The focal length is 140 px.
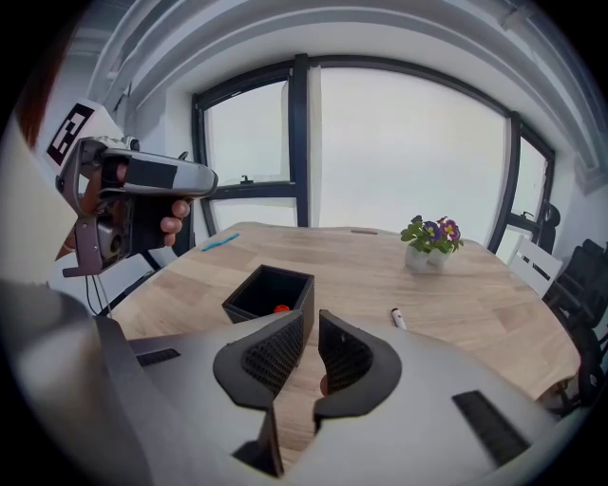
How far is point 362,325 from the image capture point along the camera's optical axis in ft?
0.271

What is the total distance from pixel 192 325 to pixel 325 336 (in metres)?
0.295

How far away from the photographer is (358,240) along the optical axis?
54.6cm

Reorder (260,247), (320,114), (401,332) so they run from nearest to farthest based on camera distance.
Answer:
1. (401,332)
2. (260,247)
3. (320,114)

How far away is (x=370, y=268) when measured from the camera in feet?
1.276

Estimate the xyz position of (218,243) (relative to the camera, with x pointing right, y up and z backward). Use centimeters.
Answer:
(-38.4, -0.7, -52.6)

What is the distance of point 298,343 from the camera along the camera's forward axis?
0.096 meters

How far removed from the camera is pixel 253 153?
89.7cm

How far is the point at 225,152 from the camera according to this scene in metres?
0.920

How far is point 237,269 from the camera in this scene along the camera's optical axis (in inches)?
15.33

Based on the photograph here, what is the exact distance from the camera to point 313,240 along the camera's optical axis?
550 mm

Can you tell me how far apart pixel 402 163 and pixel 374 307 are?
910 mm

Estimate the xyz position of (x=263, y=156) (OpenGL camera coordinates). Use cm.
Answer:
(-33.9, 60.7, -89.6)

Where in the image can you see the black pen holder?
(308, 302)

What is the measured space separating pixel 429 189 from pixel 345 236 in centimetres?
76.1

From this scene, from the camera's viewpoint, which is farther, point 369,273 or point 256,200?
point 256,200

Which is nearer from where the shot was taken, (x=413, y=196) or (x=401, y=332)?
(x=401, y=332)

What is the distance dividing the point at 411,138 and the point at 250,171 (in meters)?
1.132
